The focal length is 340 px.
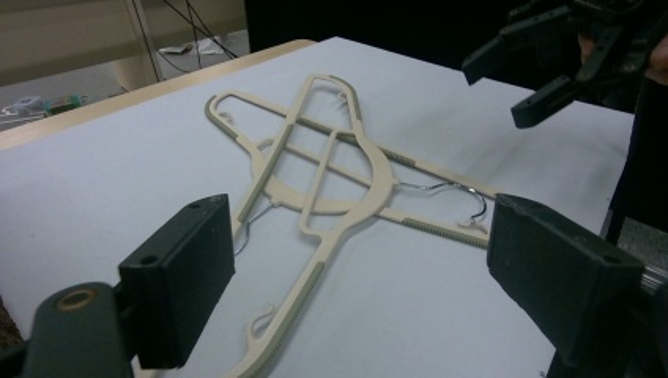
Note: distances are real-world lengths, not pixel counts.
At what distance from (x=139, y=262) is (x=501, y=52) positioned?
32.5 centimetres

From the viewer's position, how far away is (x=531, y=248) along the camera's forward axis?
0.268 feet

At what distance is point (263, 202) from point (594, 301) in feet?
0.860

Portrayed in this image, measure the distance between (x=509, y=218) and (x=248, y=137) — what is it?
33.1 centimetres

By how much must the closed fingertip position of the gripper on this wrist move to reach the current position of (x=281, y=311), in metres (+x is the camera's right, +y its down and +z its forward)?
(-0.044, 0.072, 0.108)

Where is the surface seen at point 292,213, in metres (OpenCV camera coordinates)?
(-0.036, 0.021, 0.292)

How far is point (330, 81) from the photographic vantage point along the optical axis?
0.473 m

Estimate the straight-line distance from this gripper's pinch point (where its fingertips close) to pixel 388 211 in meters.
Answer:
0.184

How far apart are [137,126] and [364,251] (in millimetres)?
310

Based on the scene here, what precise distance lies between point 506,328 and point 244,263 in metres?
0.182

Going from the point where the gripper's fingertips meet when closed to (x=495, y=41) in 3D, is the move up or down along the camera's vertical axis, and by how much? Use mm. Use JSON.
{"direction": "up", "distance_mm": 135}

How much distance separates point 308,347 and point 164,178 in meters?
0.215

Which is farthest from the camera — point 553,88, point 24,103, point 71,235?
point 24,103

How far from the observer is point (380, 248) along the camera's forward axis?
0.869ft

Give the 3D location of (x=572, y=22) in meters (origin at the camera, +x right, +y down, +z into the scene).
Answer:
(0.186, -0.130, 0.265)

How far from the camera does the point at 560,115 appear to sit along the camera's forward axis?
426 mm

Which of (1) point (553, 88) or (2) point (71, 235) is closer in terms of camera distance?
(1) point (553, 88)

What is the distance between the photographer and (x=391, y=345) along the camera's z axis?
0.207 meters

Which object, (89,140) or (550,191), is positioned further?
(89,140)

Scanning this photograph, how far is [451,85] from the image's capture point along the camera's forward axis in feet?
1.623

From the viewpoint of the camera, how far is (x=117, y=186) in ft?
1.034

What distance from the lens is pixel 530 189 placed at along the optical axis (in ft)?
1.049

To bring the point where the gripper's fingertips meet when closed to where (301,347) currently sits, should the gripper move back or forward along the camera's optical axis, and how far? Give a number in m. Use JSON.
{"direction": "forward", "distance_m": 0.092}

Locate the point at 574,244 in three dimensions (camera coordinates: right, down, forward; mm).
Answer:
(49, 11, 69)

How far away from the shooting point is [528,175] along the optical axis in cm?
33.6

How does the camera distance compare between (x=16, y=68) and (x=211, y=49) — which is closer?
(x=16, y=68)

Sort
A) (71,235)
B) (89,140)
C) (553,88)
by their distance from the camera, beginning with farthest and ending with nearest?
1. (89,140)
2. (71,235)
3. (553,88)
